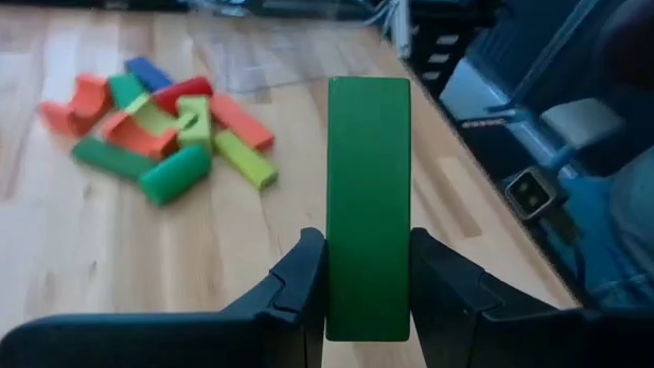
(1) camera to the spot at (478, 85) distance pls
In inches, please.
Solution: Approximately 84.5 inches.
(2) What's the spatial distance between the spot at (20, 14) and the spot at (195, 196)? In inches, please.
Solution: Approximately 14.4 inches.
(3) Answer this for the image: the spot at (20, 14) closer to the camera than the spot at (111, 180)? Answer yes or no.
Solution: No.
